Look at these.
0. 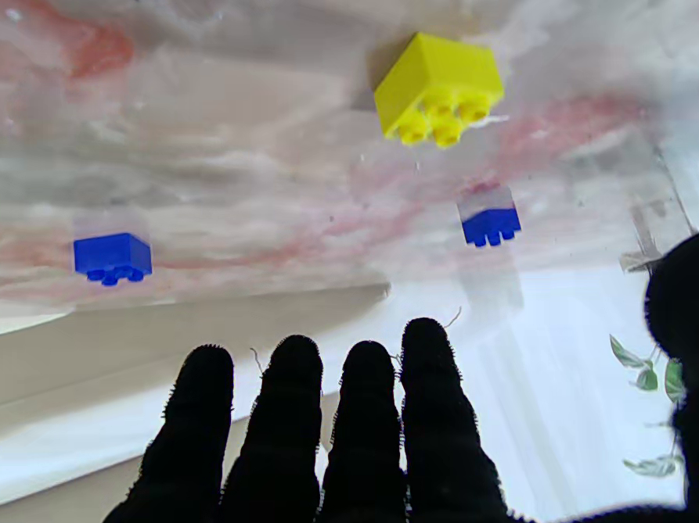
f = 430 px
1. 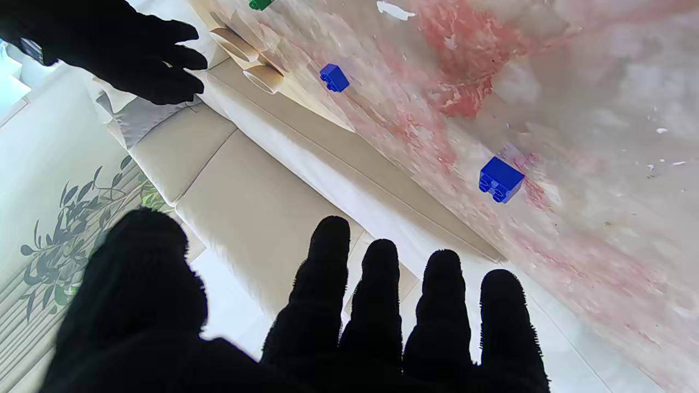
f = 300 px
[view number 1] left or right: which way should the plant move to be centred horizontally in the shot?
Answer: right
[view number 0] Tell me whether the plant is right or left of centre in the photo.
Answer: right
